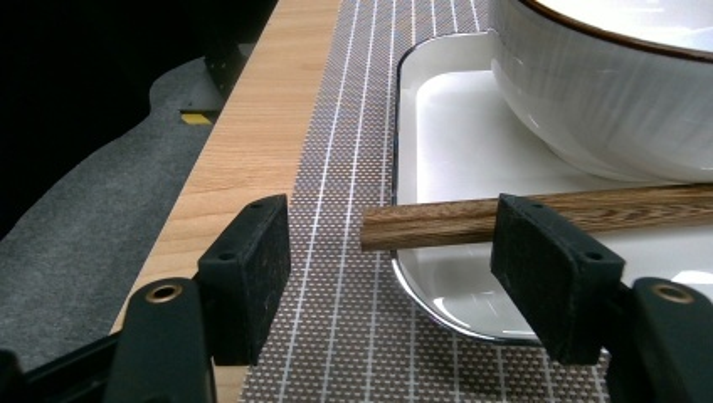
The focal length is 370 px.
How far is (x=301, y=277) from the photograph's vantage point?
13.1cm

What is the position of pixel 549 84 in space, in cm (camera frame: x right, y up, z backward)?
(5.2, 3.2, -9.9)

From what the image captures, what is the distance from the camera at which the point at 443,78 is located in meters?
0.188

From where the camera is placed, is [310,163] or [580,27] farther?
[310,163]

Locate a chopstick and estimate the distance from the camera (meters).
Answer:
(611,209), 0.095 meters

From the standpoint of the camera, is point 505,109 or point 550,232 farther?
point 505,109

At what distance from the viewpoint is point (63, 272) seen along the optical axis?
89.0cm

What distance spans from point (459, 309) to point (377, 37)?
6.87 inches

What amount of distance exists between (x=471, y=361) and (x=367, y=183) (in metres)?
0.078

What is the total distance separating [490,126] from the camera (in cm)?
16.3

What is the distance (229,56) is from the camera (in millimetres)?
1162

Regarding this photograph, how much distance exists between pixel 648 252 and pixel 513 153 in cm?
5.8

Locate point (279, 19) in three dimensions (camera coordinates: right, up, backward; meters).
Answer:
(-0.054, 0.127, -0.253)

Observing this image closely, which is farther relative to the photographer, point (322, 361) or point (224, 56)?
point (224, 56)

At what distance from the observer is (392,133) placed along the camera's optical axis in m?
0.172

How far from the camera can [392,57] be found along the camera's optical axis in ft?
0.688

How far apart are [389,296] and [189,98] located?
1.320m

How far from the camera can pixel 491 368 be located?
0.106 m
